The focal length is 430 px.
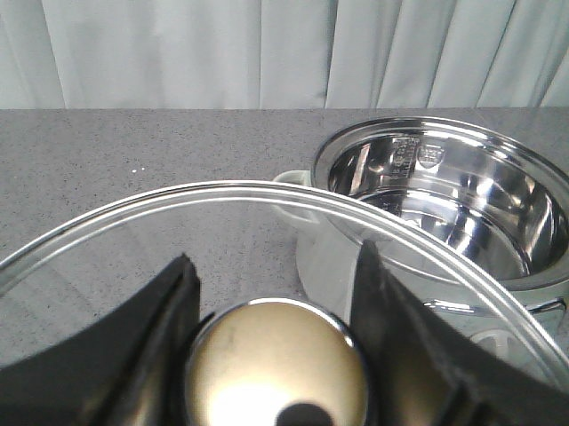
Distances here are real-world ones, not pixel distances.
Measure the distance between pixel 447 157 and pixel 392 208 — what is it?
81mm

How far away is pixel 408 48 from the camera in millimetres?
719

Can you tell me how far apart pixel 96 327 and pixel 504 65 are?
0.831 metres

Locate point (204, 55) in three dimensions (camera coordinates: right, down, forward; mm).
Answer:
(-127, -219, 694)

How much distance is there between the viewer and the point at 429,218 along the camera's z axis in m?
0.493

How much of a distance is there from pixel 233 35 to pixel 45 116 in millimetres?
329

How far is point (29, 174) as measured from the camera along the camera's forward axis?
583 mm

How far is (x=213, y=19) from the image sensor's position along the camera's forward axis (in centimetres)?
65.8

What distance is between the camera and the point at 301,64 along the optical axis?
0.714 metres

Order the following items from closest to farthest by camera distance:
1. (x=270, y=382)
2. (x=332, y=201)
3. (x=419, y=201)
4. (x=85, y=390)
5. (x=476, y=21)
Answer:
(x=85, y=390) → (x=270, y=382) → (x=332, y=201) → (x=419, y=201) → (x=476, y=21)

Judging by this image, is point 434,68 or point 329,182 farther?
point 434,68

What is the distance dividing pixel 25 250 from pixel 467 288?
0.568ft

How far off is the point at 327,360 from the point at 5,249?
492 mm

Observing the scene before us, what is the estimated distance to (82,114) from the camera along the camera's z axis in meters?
0.716

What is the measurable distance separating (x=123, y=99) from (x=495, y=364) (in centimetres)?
74.4

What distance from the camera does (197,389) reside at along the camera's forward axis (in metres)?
0.091

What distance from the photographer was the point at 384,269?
0.110 metres

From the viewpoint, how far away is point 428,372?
79mm

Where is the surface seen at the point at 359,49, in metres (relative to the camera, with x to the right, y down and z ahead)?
(0.120, -0.233, 0.706)

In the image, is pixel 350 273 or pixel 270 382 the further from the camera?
pixel 350 273

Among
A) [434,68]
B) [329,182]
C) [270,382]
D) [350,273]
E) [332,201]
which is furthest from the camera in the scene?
[434,68]

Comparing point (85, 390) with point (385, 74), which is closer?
point (85, 390)

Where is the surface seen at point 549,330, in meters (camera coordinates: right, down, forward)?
(0.192, 0.100, 0.320)
